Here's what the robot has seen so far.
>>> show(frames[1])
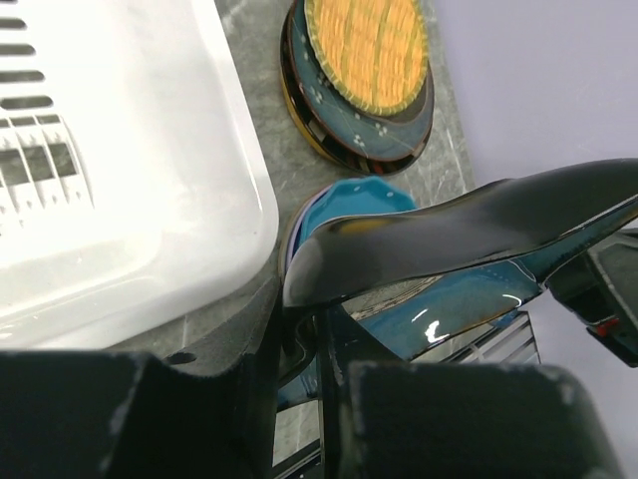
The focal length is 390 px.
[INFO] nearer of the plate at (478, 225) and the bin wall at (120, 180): The plate.
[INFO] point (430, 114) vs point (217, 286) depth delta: 28.9 centimeters.
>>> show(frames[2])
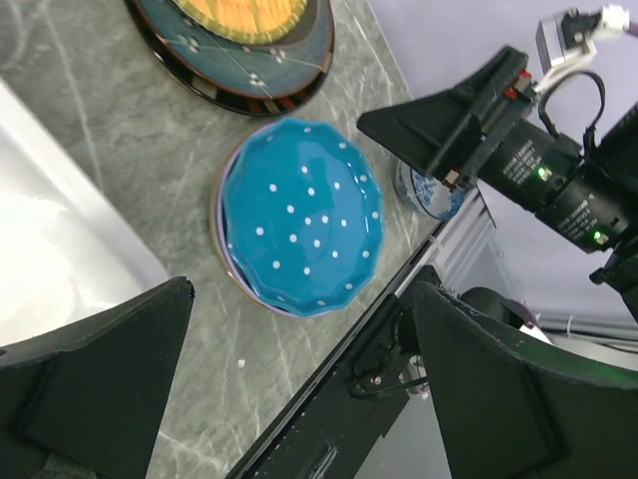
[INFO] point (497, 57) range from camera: 25.4 centimeters.
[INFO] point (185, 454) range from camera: 34.7 centimeters.
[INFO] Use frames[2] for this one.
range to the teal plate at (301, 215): 40.0 centimeters.
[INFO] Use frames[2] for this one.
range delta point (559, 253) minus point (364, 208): 19.4 centimeters.
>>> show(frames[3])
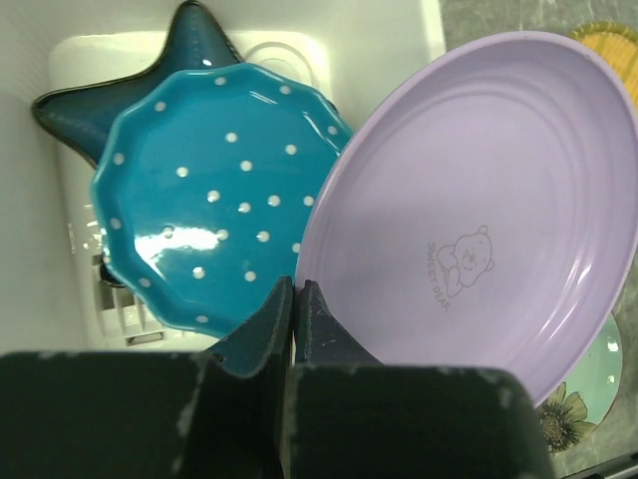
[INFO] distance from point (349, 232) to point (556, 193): 12.3 centimeters.
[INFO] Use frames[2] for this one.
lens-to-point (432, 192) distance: 55.4 centimeters.
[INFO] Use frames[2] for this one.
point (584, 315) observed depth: 67.4 centimeters.
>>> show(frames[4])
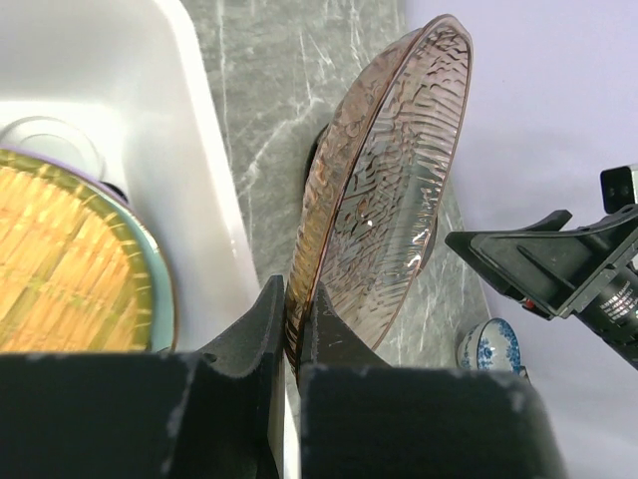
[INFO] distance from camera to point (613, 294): 30.0 centimeters.
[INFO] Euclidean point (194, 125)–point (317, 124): 29.4 centimeters.
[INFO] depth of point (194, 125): 22.6 centimeters.
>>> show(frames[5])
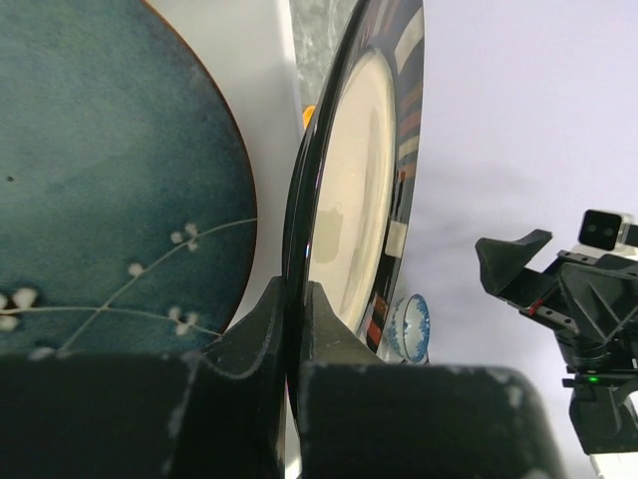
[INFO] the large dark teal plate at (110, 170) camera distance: 19.0 centimeters.
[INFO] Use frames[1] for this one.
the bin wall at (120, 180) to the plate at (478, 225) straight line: 26.7 centimeters.
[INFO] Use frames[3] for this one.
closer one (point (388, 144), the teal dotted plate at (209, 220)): Point (388, 144).
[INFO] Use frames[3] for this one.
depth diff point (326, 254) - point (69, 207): -15.1 centimeters.
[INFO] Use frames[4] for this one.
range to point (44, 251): 22.0 centimeters.
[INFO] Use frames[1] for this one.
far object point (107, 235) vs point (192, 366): Point (107, 235).
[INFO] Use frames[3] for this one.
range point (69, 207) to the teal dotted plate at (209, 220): 12.1 centimeters.
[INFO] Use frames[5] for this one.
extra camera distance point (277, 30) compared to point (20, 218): 9.1 centimeters.
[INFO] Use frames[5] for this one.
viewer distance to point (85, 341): 17.2 centimeters.
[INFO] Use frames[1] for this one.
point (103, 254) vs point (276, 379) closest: Point (276, 379).
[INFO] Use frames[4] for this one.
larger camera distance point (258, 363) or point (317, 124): Point (317, 124).
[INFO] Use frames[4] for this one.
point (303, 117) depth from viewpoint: 48.8 centimeters.
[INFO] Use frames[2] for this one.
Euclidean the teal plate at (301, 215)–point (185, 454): 24.7 centimeters.
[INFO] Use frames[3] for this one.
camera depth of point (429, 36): 22.9 centimeters.
